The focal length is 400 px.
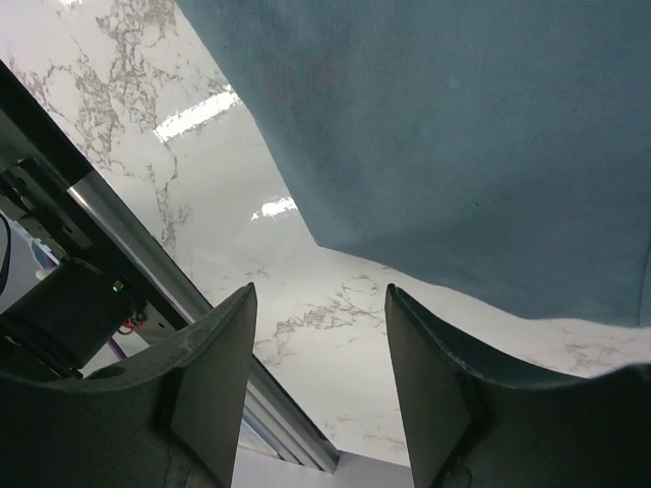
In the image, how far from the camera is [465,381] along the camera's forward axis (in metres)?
0.069

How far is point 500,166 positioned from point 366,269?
3.21 inches

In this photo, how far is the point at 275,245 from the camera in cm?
20.8

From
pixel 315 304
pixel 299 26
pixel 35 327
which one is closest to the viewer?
pixel 299 26

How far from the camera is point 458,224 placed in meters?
0.151

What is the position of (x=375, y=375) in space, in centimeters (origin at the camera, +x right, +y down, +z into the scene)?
(3.3, 8.4, 25.5)

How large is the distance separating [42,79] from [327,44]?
0.522 ft

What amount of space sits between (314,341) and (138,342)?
0.219 m

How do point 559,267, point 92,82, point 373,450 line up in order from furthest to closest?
1. point 373,450
2. point 92,82
3. point 559,267

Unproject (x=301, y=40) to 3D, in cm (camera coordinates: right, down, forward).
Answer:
(-0.7, -6.7, 12.9)

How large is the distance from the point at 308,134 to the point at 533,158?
79mm

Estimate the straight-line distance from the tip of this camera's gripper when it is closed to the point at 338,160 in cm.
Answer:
5.5

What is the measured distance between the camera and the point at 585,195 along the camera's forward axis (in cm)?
12.4

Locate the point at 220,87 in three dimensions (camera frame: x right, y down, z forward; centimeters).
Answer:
(-4.1, -6.2, 15.6)

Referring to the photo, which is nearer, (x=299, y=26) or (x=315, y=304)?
(x=299, y=26)

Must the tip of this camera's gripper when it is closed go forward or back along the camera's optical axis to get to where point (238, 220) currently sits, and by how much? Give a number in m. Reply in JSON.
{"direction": "forward", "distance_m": 0.057}

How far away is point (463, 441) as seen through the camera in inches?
2.68

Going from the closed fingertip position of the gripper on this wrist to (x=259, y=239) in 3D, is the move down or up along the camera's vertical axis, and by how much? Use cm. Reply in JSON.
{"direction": "up", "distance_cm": 2.4}

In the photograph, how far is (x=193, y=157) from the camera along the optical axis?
18.8cm

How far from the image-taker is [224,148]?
17.7 cm

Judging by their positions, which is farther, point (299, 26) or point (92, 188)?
point (92, 188)

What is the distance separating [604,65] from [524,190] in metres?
0.042

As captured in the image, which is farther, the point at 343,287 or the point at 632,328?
the point at 343,287

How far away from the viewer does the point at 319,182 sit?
167 mm

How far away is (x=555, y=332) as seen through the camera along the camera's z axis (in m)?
0.168

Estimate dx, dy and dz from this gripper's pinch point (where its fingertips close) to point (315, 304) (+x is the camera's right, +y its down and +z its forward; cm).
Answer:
(-0.3, 1.3, 8.0)

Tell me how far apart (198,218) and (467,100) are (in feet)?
0.502
